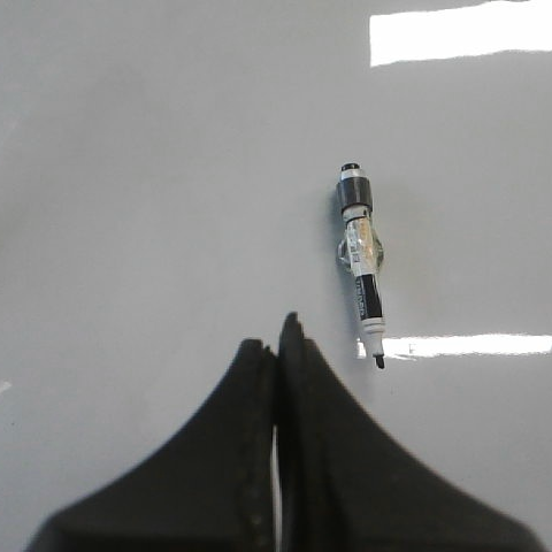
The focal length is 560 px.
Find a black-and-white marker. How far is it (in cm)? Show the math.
Location: (360, 242)
Endpoints: (347, 163), (381, 366)
Size in pixels = √((381 − 347)² + (366 − 163)²) = 206 px
Actual size ≈ 13.6 cm
Depth = focal length × actual size ÷ size in pixels = 560 × 13.6 ÷ 206 = 37.0 cm
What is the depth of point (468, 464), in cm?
35.2
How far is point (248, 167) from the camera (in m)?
0.411
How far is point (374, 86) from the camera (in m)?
0.420
